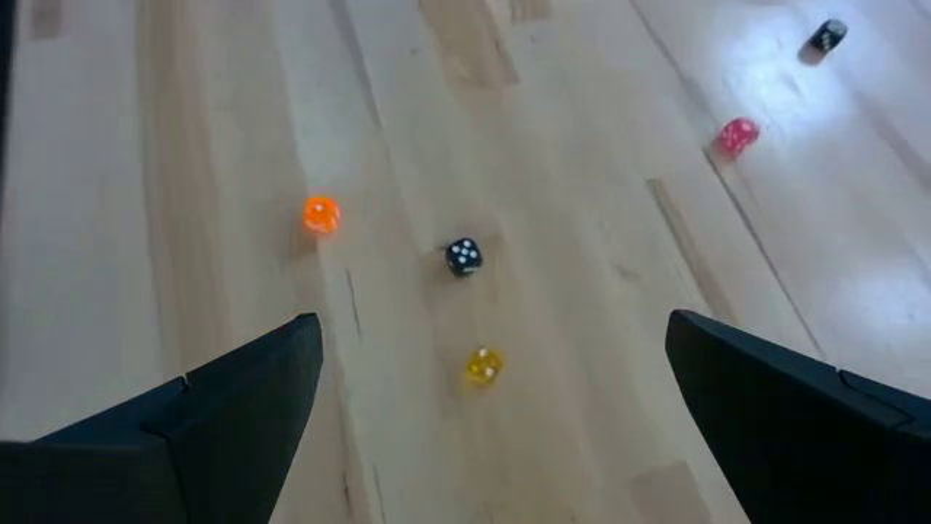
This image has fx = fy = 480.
For alignment with the small orange die seen at 322,208, the direction of travel is left.
In the camera picture, the vertical way to aim at the small translucent yellow die seen at 486,363 is down.
The forward distance from the fingertips along the tool axis to the small black die seen at 463,255 is 113 millimeters.
Looking down the gripper's axis, the fingertips are behind the small orange die seen at 322,208 by 123 millimeters.
The lateral shift required before the jaws line up with the small black die seen at 463,255 is 11 millimeters left.
